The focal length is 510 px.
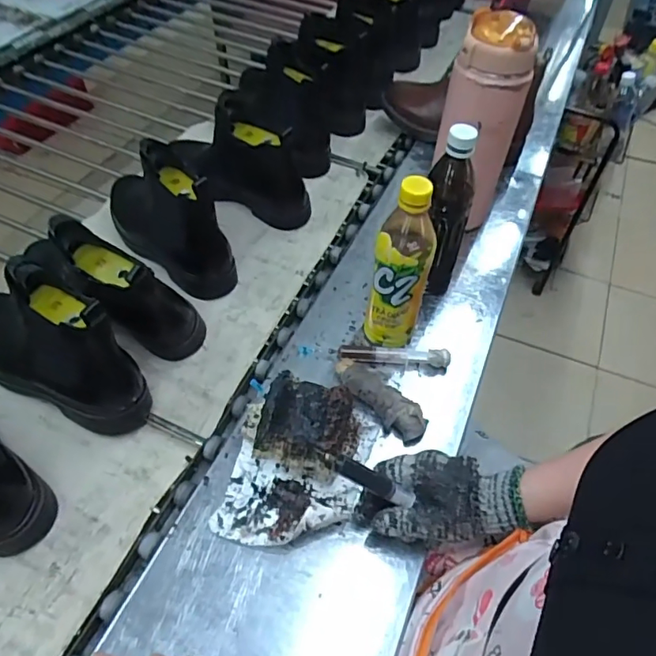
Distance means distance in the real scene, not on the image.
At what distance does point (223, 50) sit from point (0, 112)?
0.459 metres

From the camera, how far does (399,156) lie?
917 mm

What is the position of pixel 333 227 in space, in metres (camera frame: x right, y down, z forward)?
(0.010, -0.156, 0.808)

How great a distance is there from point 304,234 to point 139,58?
2.229 feet

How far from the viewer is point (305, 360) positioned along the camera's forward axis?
1.972 ft

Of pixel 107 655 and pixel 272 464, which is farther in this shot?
pixel 272 464

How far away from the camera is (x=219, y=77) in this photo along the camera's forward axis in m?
1.102

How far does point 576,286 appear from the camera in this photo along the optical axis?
1707 millimetres

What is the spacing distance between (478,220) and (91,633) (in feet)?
2.406

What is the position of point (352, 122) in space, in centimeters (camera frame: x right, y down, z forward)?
(4.5, -36.1, 91.6)

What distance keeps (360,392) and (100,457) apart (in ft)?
0.934

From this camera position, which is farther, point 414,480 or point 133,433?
point 133,433

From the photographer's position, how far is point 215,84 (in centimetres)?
106.5

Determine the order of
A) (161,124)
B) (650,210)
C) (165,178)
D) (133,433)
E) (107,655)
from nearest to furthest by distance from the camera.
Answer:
(107,655) < (133,433) < (165,178) < (161,124) < (650,210)

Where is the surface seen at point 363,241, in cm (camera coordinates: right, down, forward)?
(5.2, -12.3, 73.5)

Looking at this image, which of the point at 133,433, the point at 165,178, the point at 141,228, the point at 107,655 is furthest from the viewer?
the point at 141,228

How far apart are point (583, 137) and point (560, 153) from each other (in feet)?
0.205

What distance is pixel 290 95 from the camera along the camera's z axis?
0.808m

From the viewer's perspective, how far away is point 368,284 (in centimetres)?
67.9

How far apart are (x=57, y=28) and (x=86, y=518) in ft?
3.557

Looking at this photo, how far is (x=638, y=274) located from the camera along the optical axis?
1720 mm

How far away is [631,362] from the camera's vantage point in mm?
1472

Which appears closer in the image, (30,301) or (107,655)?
(107,655)
